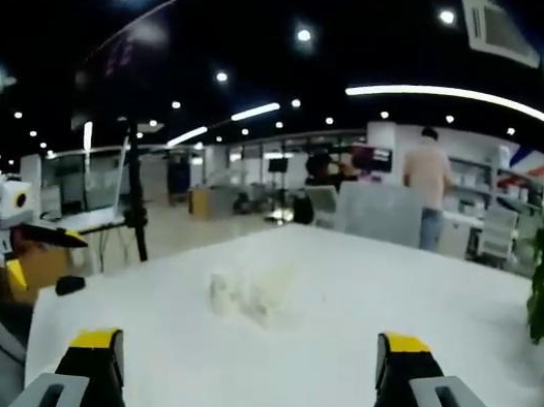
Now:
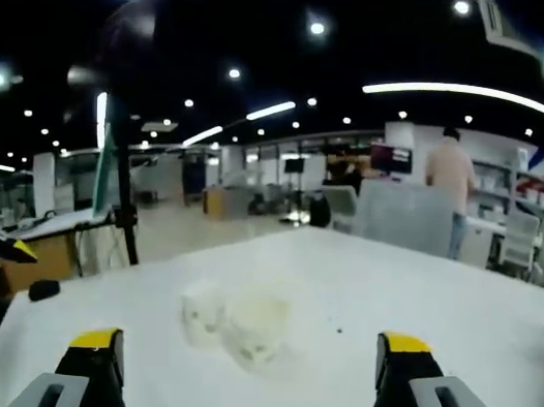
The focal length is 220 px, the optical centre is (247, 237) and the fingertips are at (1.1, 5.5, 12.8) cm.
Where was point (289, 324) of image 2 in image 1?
[282, 314]
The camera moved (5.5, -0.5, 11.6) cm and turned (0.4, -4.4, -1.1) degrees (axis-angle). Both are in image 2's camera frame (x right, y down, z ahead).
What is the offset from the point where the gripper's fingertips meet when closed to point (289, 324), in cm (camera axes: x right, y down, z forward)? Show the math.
Match in image 1: (282, 314)
Lens distortion: too large to triangulate
Estimated depth ≈ 33.1 cm
Right of the camera ≈ 6.8 cm
Down from the camera ≈ 14.1 cm
From the fingertips = (right, down, depth) - fingertips = (6.8, 14.1, 33.1) - (1.1, 5.5, 12.8) = (5.7, 8.6, 20.3) cm
Between the fingers? no
